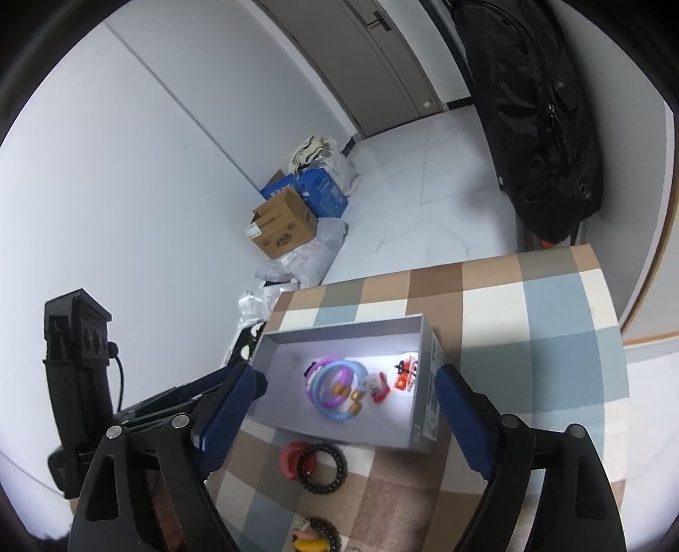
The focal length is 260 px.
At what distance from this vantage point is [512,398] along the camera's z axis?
0.16 meters

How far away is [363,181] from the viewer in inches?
62.89

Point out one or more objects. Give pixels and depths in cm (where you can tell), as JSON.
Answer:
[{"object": "black spiral hair tie", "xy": [322, 467]}, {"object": "blue bangle", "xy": [339, 390]}, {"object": "purple bangle", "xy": [316, 367]}, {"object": "red disc", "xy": [290, 458], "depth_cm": 22.6}, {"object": "small red charm", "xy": [378, 387], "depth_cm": 22.5}, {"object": "round white badge", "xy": [405, 375], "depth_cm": 22.4}]

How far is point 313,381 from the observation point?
0.825 ft

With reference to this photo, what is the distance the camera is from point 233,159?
45.97 inches

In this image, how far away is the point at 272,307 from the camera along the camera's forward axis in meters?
1.13

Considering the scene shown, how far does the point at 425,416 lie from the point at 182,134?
1.41m

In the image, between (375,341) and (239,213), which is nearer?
(375,341)

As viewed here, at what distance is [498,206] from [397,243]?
1.460 ft

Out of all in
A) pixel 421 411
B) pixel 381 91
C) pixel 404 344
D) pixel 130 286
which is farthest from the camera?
pixel 381 91

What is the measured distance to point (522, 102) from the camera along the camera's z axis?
0.20 metres

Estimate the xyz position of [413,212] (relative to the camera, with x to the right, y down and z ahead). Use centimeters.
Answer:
(30.2, -36.8, 110.8)

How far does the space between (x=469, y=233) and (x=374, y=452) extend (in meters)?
0.87

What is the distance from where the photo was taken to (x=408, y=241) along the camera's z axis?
101.7cm

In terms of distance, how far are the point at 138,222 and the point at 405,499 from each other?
3.807 ft

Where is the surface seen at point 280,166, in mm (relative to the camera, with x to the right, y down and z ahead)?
(-410, -800, 1457)

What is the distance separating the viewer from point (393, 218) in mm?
1164

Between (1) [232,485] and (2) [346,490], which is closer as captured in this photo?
(2) [346,490]
